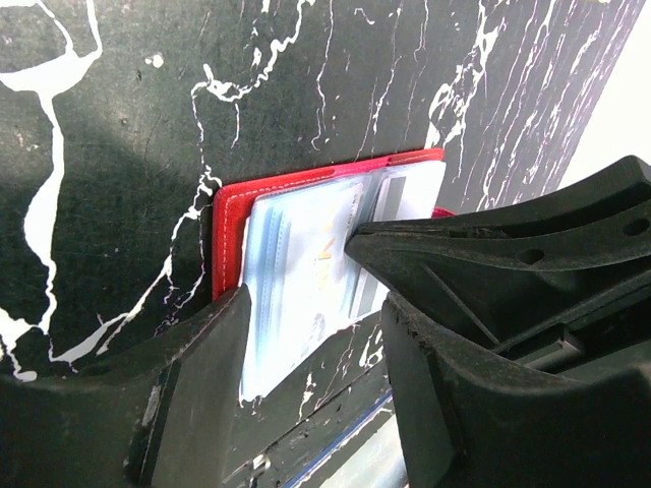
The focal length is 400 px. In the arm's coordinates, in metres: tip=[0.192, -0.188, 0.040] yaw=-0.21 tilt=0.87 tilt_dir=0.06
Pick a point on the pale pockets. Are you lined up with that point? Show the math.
Pale pockets: at (305, 275)
Where the gripper would land if lowered vertically: (276, 273)
Gap right in the picture ≈ 0.017 m
Gap up in the picture ≈ -0.012 m
Picture right, in the arm's axes = (cos(yaw), sin(yaw)) = (cos(-0.21), sin(-0.21)) = (0.978, -0.208)
Picture up, in the arm's axes = (-sin(yaw), cos(yaw)) = (0.208, 0.978)
Move = gap right × picture right + gap up × picture up = 0.017 × (0.978, -0.208) + (-0.012) × (0.208, 0.978) = (0.014, -0.015) m
New position = tip + move = (0.192, -0.188) + (0.014, -0.015) = (0.206, -0.203) m
Length of the move = √(0.014² + (-0.015)²) = 0.021 m
Lined up (within 0.02 m)? 0.021 ≥ 0.02, so no
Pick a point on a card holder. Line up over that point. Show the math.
Card holder: at (228, 219)
Where the gripper would land if lowered vertically: (276, 273)
Gap right in the picture ≈ -0.015 m
Gap up in the picture ≈ 0.032 m
Picture right, in the arm's axes = (cos(yaw), sin(yaw)) = (cos(-0.21), sin(-0.21)) = (0.978, -0.208)
Picture up, in the arm's axes = (-sin(yaw), cos(yaw)) = (0.208, 0.978)
Move = gap right × picture right + gap up × picture up = -0.015 × (0.978, -0.208) + 0.032 × (0.208, 0.978) = (-0.008, 0.034) m
New position = tip + move = (0.192, -0.188) + (-0.008, 0.034) = (0.184, -0.154) m
Length of the move = √((-0.008)² + 0.034²) = 0.035 m
Lined up before moving (within 0.02 m)? 0.035 ≥ 0.02, so no
